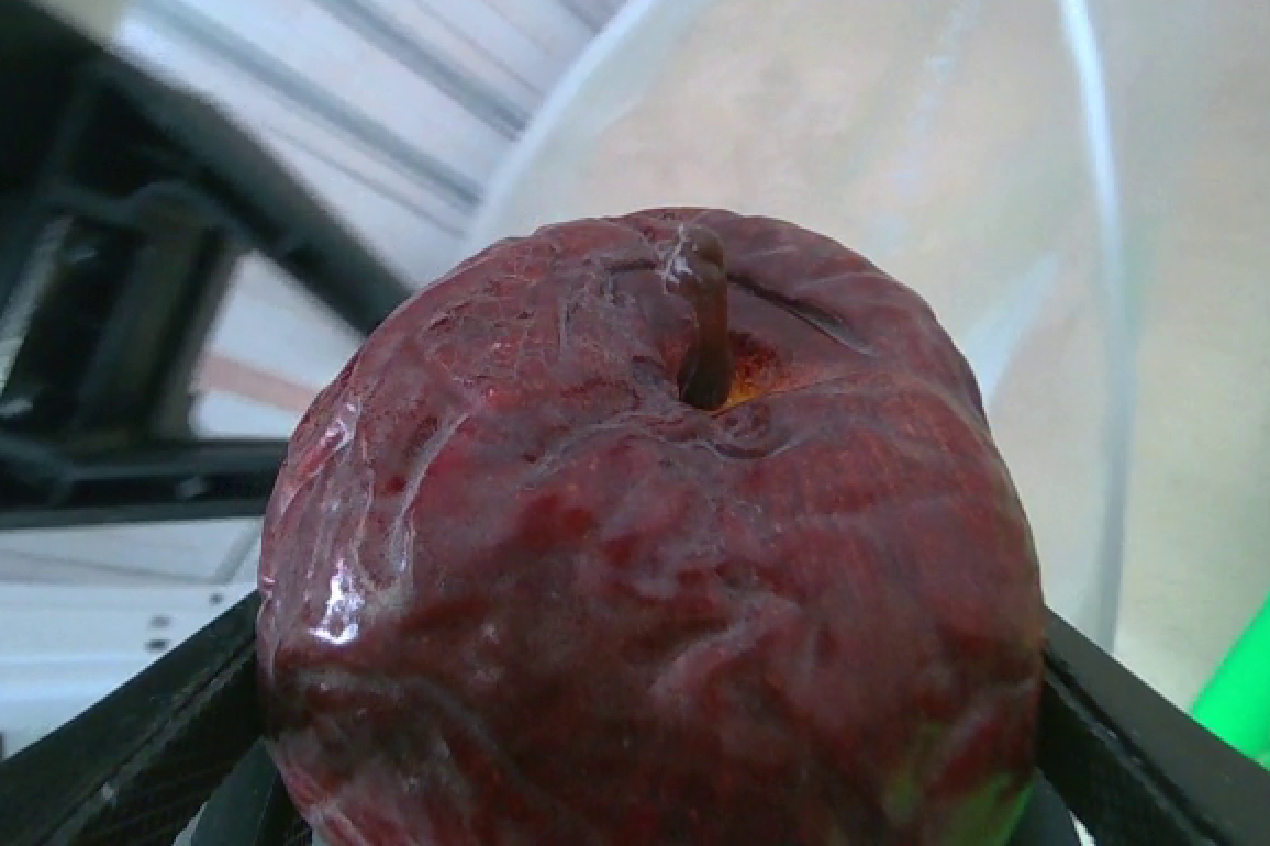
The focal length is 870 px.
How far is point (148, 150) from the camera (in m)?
0.115
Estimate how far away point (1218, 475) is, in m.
0.336
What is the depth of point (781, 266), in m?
0.093
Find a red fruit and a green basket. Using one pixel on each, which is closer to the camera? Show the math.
Red fruit: at (583, 605), depth ≈ 6.5 cm
Green basket: at (1268, 702), depth ≈ 23.2 cm
Comparison: 6.5 < 23.2
Closer: red fruit
